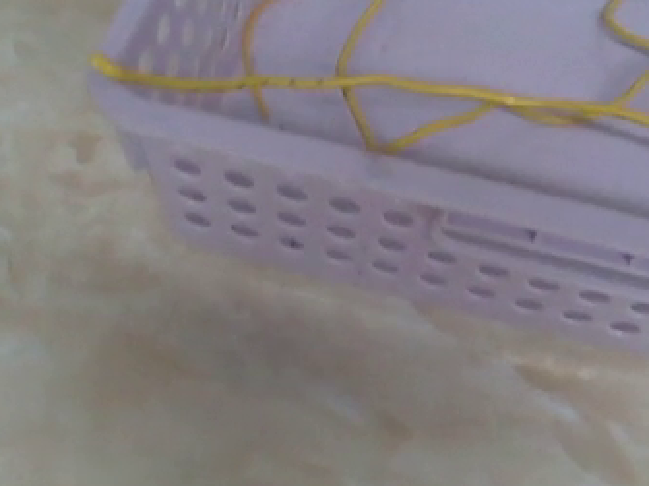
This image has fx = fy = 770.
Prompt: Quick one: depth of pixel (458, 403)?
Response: 235 mm

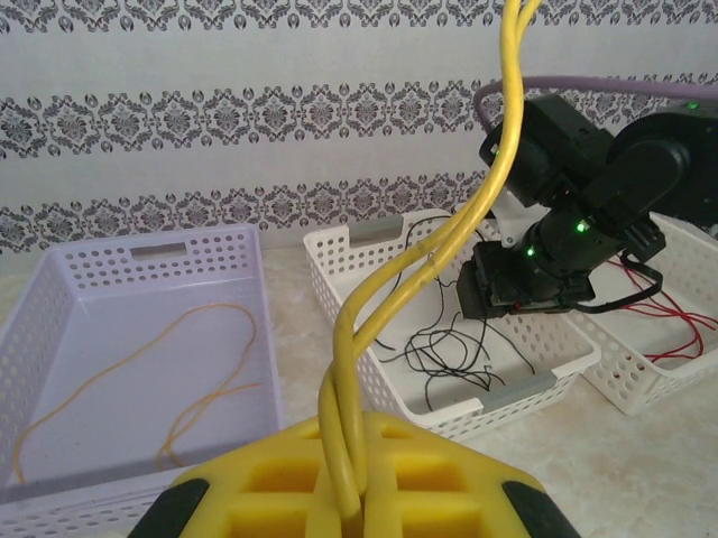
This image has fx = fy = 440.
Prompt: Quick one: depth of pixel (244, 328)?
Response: 537 mm

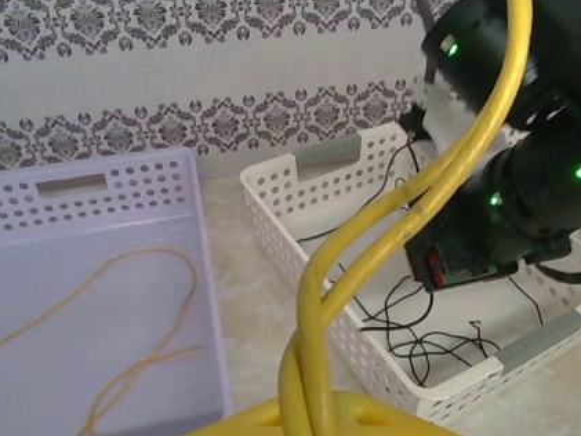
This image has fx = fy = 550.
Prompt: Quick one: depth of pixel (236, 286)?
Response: 530 mm

